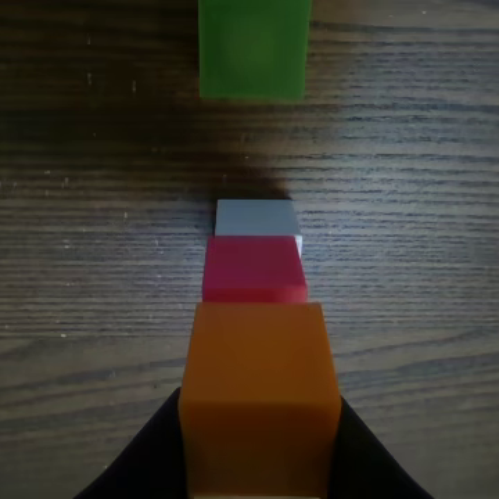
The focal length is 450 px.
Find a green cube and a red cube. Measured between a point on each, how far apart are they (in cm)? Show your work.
Green cube: at (254, 49), depth ≈ 10.4 cm
Red cube: at (254, 270), depth ≈ 11.1 cm
Offset across the image ≈ 5.2 cm
Depth offset = 11.1 − 10.4 = 0.7 cm
Distance = √(offset across the image² + depth offset²) = √(5.2² + 0.7²) = 5.2 cm
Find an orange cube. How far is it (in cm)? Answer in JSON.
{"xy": [261, 395], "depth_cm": 7.3}
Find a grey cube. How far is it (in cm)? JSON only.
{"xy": [258, 218], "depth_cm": 14.0}
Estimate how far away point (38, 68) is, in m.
0.130
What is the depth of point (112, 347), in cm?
18.2
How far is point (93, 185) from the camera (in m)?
0.148
